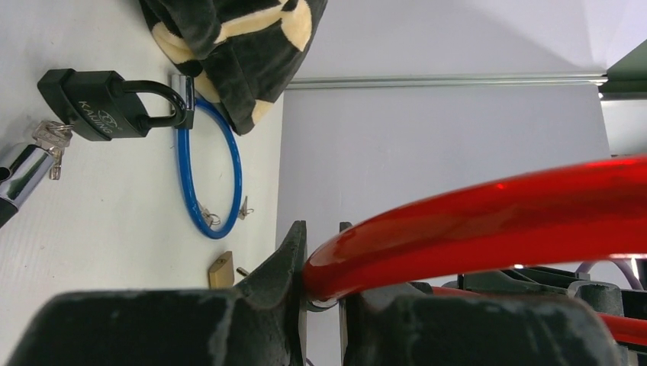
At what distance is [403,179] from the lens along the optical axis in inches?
37.10

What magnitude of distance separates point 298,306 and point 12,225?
0.222m

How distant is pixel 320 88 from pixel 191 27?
745 millimetres

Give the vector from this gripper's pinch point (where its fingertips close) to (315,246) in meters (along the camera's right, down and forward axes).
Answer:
(-0.035, 0.156, 0.773)

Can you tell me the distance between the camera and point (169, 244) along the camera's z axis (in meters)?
0.371

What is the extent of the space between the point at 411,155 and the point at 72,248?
844mm

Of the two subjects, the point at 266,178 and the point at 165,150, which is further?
the point at 266,178

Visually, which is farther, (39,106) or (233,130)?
(233,130)

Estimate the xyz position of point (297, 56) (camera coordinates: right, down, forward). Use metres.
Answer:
(-0.039, -0.164, 0.421)

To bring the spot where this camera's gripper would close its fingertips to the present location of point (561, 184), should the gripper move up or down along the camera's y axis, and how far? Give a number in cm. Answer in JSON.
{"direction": "up", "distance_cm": 1.8}

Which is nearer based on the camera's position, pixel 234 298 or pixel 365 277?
pixel 234 298

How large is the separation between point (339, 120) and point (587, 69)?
2.408 feet

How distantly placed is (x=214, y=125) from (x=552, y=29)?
823 mm

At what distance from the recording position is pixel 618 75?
1291 millimetres

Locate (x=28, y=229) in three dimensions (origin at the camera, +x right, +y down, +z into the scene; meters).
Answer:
(-0.194, 0.030, 0.211)

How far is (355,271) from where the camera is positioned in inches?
2.80

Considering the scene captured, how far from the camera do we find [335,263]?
75 mm

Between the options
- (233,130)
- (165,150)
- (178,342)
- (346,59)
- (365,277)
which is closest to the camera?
(178,342)

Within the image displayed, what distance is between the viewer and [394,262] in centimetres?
6.4

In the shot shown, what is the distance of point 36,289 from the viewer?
216mm

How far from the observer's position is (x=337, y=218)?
93.5 cm

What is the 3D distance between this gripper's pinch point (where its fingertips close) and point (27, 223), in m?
0.202

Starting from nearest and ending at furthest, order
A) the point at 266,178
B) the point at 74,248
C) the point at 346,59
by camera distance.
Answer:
1. the point at 74,248
2. the point at 266,178
3. the point at 346,59

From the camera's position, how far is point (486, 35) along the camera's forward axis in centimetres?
81.7

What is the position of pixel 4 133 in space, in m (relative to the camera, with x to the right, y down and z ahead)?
(-0.195, -0.031, 0.197)

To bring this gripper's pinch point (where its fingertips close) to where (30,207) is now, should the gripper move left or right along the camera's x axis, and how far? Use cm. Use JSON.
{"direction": "left", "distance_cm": 19.2}

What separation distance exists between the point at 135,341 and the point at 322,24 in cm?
85.5
